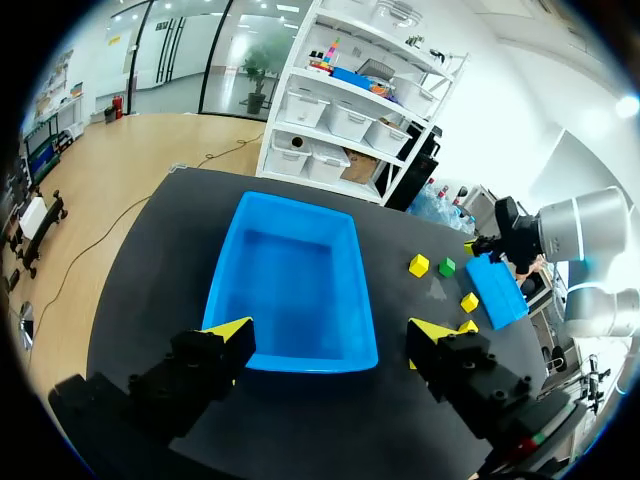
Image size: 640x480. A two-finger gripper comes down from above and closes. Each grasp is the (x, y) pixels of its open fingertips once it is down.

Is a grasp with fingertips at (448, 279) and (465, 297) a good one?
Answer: No

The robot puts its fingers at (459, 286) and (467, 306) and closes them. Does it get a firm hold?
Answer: No

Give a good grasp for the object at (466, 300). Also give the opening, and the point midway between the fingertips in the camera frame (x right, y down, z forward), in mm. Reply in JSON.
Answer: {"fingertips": [[458, 295], [474, 313]], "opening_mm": 64, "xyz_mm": [321, 141, 405]}

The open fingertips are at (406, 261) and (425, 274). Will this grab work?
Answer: Yes

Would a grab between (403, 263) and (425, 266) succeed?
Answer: Yes

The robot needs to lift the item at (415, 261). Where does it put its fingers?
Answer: [[402, 259], [429, 278]]

